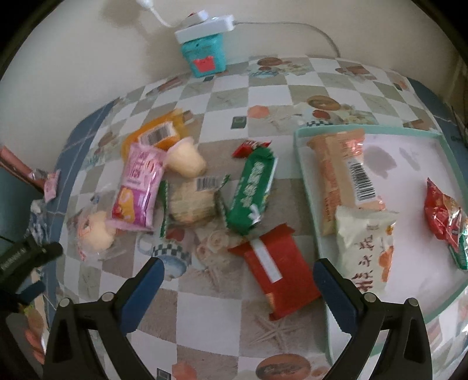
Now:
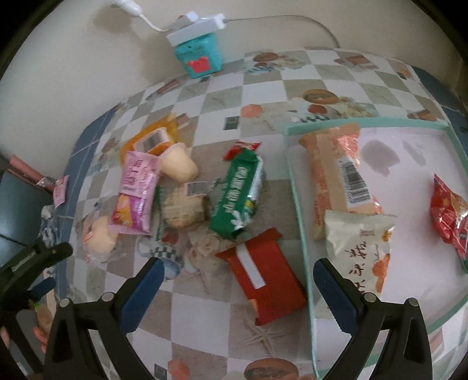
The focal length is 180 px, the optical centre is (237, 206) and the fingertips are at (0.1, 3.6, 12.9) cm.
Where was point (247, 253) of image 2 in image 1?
[263, 247]
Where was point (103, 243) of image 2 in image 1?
[100, 239]
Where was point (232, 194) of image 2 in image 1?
[249, 189]
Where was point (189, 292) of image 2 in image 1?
[196, 290]
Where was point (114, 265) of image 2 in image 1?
[109, 265]
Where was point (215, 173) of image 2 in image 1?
[223, 169]
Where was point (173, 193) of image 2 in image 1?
[181, 188]
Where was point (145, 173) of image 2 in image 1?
[152, 166]
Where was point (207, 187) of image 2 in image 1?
[218, 182]
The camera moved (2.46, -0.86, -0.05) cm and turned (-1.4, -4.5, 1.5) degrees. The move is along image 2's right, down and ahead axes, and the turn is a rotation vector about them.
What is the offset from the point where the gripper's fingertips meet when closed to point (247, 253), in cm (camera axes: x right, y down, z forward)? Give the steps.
In image 1: (263, 247)
Lens distortion: small
With the camera's turn undone = (263, 247) rotated by (1.4, 4.5, -1.5) degrees = (278, 242)
Parallax in x = 278 - 247 = 31 px
Pixels from centre = 278 - 237 = 41 px
Depth = (focal length * move right - pixels from centre * move ahead) / parallax = (180 * 2.46 - 41 * (-0.05)) / 31 = (442.8 - (-2.05)) / 31 = 444.85 / 31 = 14.4 cm
Right of the camera = (x - centre x) * depth / focal length = (247 - 237) * 14.4 / 180 = 0.8 cm
Down from the camera = (y - centre y) * depth / focal length = (253 - 206) * 14.4 / 180 = 3.8 cm
Offset = (right, down, depth) - fingertips = (0.8, 3.8, 14.4) - (0.1, 3.6, 12.9) = (0.7, 0.2, 1.5) cm
Would closing now pinch that exact spot? maybe
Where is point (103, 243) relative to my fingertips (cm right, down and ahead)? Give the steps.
In image 1: (100, 239)
Lens distortion: too large to triangulate
Depth by eye ≈ 18.2 cm
Right of the camera ≈ -17.3 cm
Down from the camera ≈ 4.8 cm
Offset = (right, down, depth) - fingertips = (-17.3, 4.8, 18.2) - (0.1, 3.6, 12.9) = (-17.4, 1.2, 5.3) cm
Would closing now pinch that exact spot? no
